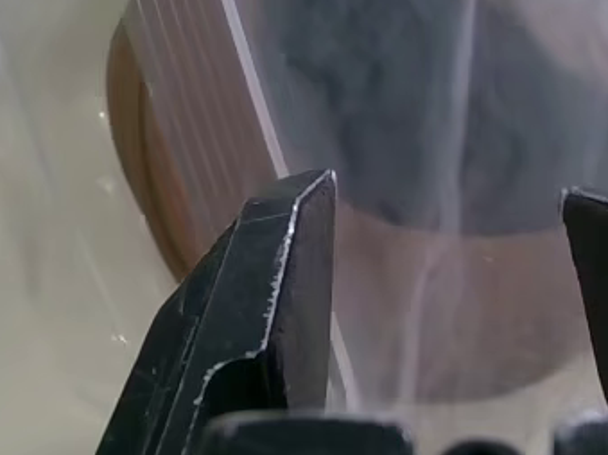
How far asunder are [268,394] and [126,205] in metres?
0.123

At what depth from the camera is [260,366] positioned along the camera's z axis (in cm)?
6.5

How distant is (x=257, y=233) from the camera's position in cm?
7.9

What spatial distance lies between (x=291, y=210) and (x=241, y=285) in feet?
0.048

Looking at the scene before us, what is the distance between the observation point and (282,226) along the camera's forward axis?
80 mm

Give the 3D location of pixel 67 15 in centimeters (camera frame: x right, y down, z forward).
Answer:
(-6.1, -5.6, 19.1)

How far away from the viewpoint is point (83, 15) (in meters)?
0.192

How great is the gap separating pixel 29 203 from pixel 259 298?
0.392 ft

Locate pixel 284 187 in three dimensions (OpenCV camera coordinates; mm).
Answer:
(-2, -5, 94)

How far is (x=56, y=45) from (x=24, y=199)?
0.139 ft

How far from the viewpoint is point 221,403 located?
2.52 inches

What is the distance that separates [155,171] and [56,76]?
3.5 cm

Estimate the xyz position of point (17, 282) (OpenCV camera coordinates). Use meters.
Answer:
(-0.062, 0.012, 0.167)

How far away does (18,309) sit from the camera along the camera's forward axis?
165mm

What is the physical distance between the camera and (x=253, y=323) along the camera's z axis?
0.218 feet

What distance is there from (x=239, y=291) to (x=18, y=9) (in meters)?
0.147

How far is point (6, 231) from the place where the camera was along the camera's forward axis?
16.9 centimetres

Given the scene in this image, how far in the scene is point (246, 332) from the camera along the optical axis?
66 millimetres
